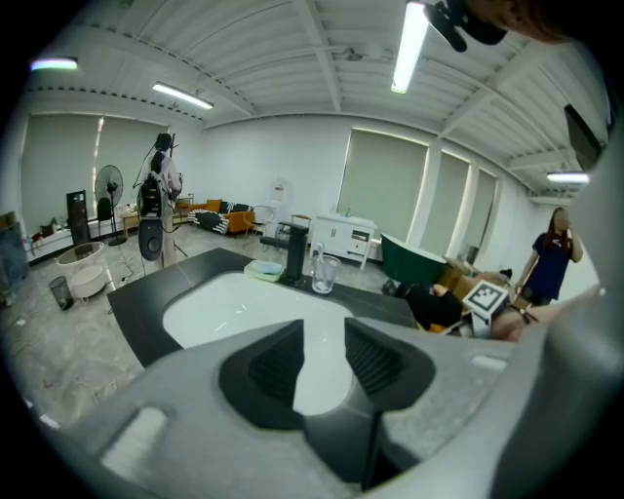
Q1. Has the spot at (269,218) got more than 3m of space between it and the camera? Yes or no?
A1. No.

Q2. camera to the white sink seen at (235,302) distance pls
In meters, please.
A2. 0.36

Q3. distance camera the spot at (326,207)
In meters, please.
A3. 2.69

